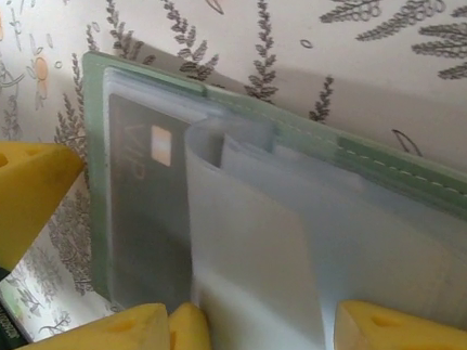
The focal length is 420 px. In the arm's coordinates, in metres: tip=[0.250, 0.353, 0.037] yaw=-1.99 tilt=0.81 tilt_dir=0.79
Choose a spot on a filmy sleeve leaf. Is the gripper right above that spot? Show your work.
Filmy sleeve leaf: at (255, 258)
Where the gripper would land: (281, 303)
Error right in the image: about -0.008 m
Error up in the image: about 0.010 m
Image right, in the arm's axes = (cos(yaw), sin(yaw)) = (cos(-1.99), sin(-1.99)) = (-0.407, -0.913)
Image up, in the arm's axes = (-sin(yaw), cos(yaw)) = (0.913, -0.407)
Move = error right * image right + error up * image up = -0.008 * (-0.407, -0.913) + 0.010 * (0.913, -0.407) = (0.012, 0.003) m
New position = tip + move = (0.250, 0.353) + (0.012, 0.003) = (0.262, 0.356) m
Distance to move = sqrt(0.012^2 + 0.003^2) = 0.012 m
Lined up (within 0.02 m)? 0.012 < 0.02, so yes
